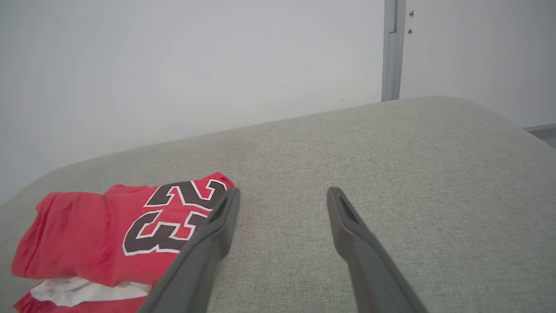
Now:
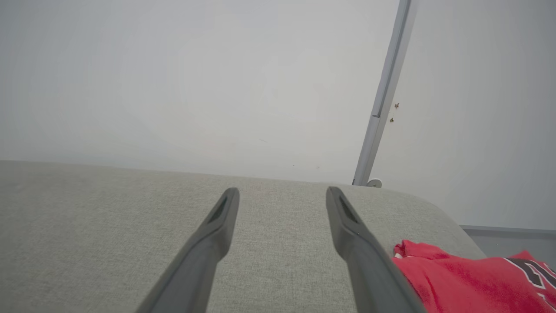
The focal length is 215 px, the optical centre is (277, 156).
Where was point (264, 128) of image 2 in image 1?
[284, 74]
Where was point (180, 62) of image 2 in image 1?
[197, 34]
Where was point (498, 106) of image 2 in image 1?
out of view
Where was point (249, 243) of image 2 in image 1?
[287, 152]
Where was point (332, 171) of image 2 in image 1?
[358, 100]
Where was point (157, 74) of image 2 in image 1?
[181, 51]
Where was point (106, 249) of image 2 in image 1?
[183, 176]
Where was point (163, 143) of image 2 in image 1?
[203, 113]
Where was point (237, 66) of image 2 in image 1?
[245, 21]
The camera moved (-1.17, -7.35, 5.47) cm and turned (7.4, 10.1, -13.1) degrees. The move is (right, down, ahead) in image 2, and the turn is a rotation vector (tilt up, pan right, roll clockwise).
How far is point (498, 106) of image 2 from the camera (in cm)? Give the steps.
Same point in image 1: out of view, so can't triangulate
Estimated depth ≈ 53.4 cm
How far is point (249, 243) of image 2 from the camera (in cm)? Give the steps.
Same point in image 1: (287, 152)
Lens distortion: small
Without the rotation = (287, 152) rotated by (-7.4, -10.1, 13.1) degrees = (247, 178)
Shift in y = 178 - 243 = -65 px
Pixels from centre = 178 - 156 = 22 px
Depth = (focal length · move down - pixels from centre · move ahead) / shift = (215 · (-7.35) - 22 · 5.47) / (-65) = (-1580.25 - 120.34) / (-65) = -1700.59 / (-65) = 26.2 cm
